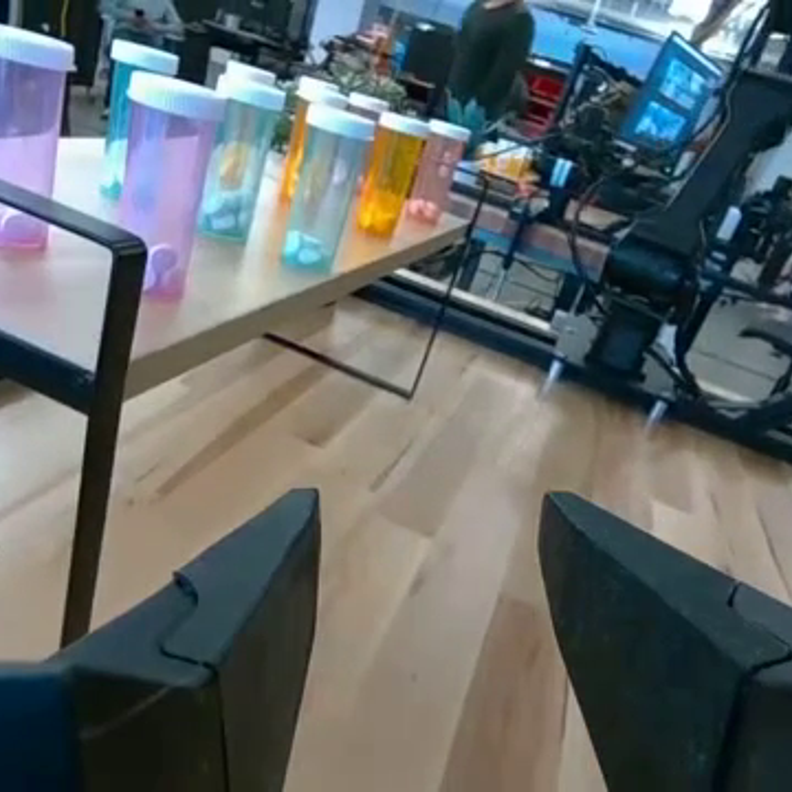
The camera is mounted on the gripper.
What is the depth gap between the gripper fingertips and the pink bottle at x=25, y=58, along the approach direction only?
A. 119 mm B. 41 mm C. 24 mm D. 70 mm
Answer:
A
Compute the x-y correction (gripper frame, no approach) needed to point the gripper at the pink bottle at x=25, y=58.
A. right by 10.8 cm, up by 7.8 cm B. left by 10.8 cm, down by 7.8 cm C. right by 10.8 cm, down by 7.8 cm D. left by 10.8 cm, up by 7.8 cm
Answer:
D
